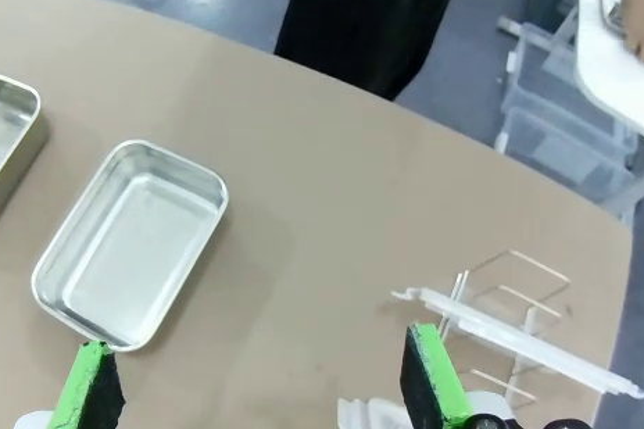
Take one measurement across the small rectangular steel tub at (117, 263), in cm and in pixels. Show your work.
Physical size ≈ 12.6 cm
Edge pixels: (72, 209), (186, 275)
Size in pixels = √((186 - 72)² + (275 - 209)²) = 132 px
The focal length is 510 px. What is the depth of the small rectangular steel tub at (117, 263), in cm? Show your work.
Distance = focal length · physical size / size in pixels = 510 · 12.6 / 132 = 48.7 cm
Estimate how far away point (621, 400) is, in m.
1.293
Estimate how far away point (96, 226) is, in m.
0.499
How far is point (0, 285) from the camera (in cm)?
48.2
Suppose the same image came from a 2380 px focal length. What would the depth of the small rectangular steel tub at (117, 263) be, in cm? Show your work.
Distance = focal length · physical size / size in pixels = 2380 · 12.6 / 132 = 227.2 cm
